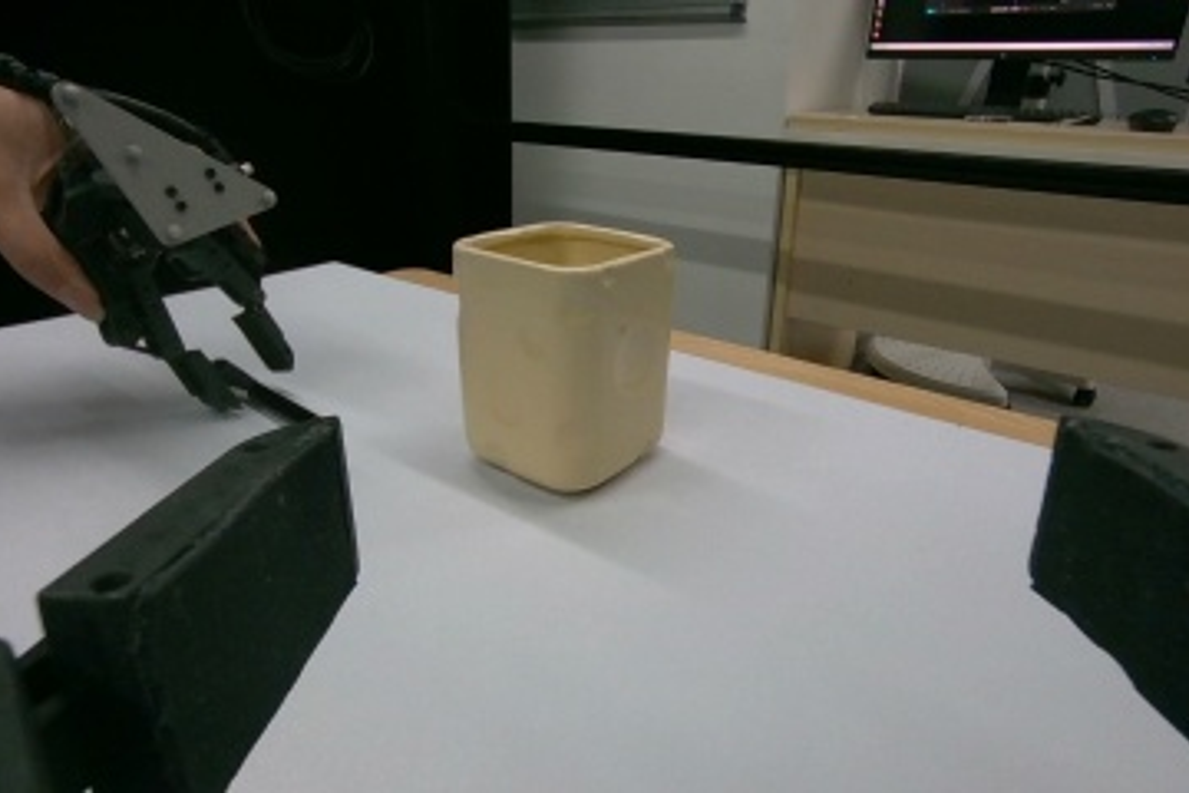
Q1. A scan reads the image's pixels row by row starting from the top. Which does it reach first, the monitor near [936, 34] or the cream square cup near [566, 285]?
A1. The monitor

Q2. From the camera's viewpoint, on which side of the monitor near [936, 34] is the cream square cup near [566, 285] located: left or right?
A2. Left

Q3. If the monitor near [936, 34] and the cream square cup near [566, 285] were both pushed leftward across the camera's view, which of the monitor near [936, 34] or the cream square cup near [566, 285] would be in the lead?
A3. The cream square cup

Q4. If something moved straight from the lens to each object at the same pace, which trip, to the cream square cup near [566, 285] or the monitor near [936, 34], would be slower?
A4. The monitor

